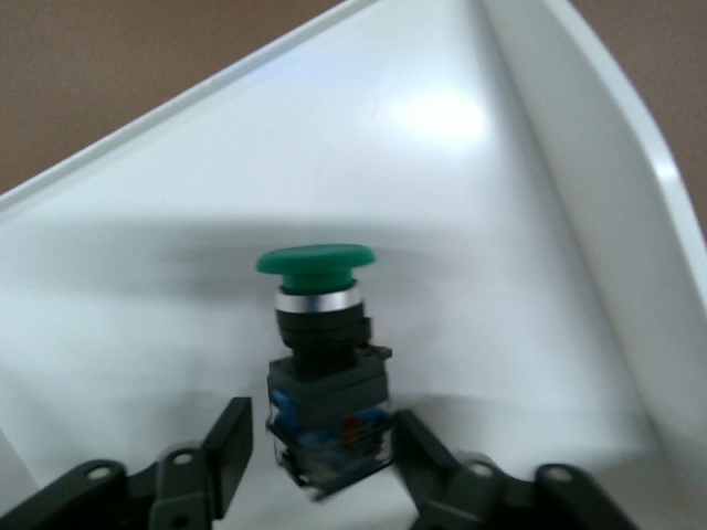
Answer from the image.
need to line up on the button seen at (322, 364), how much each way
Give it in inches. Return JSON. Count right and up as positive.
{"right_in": 0.0, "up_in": 1.1}

